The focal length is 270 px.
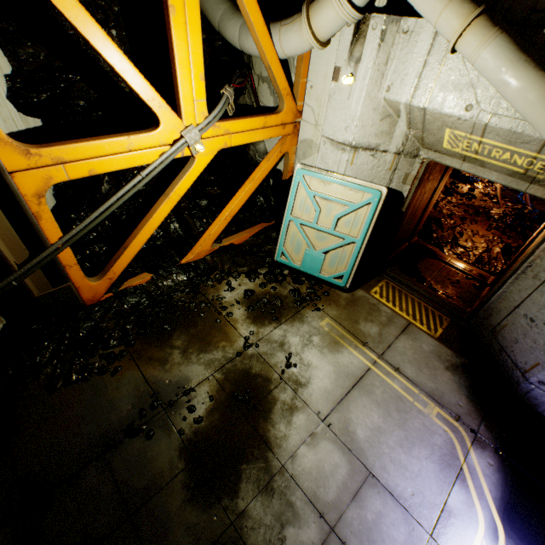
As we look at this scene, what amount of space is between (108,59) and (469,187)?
1055cm

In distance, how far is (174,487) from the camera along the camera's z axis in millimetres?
3033

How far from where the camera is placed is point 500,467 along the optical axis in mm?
3453

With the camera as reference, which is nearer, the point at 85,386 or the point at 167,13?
the point at 167,13

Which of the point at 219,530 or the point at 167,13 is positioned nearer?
the point at 219,530

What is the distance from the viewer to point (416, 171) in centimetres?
450

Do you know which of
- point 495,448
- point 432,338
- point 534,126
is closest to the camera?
point 534,126

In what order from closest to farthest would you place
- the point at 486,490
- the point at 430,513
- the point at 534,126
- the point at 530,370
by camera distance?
the point at 534,126 < the point at 430,513 < the point at 486,490 < the point at 530,370

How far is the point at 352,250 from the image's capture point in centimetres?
499

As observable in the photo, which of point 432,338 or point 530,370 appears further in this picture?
point 432,338

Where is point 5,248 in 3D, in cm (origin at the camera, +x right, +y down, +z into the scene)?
(-331, -30, 338)

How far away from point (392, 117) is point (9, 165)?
490 centimetres

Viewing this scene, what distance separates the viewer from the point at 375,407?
152 inches

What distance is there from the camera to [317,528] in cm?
289

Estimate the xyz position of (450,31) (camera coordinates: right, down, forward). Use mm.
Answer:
(1901, -2585, 2918)

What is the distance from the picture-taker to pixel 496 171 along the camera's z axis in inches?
147

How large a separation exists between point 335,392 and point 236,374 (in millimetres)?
1471

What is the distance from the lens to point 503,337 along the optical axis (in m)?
4.32

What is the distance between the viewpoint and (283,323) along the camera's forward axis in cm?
480

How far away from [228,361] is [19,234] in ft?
10.5

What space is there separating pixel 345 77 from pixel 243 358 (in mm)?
4389

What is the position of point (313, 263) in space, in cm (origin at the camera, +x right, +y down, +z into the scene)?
(81, -17, 533)

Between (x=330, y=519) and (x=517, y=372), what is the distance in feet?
11.4
